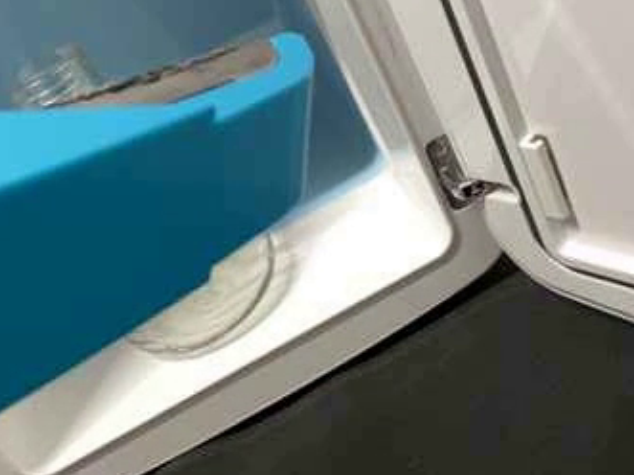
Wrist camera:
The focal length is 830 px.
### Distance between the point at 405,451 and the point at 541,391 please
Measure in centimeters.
approx. 5.6 cm

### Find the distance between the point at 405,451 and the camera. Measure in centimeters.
approx. 32.8 cm

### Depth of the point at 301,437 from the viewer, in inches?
approx. 14.2 in

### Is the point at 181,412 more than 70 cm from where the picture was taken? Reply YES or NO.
NO

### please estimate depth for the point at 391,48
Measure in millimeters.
approx. 310 mm

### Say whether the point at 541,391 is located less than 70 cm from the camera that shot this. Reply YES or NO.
YES

